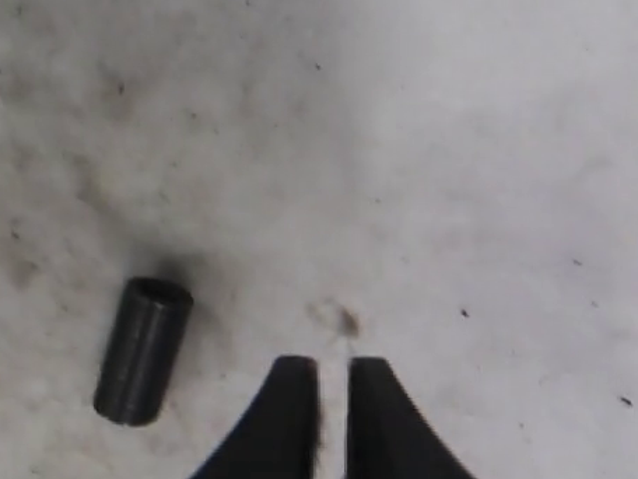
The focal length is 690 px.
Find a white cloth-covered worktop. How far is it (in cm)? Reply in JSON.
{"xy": [528, 112], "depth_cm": 17.6}
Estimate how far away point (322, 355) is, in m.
0.19
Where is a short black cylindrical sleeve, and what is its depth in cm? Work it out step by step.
Position in the image: (144, 349)
Edges: (119, 423), (163, 279)
Apparent size = √((163 - 119)² + (423 - 279)²) = 151 px
Real size ≈ 3.8 cm
Distance from the camera = focal length · real size / apparent size = 690 · 3.8 / 151 = 17.4 cm
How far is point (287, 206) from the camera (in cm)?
18.3
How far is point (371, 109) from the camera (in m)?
0.18
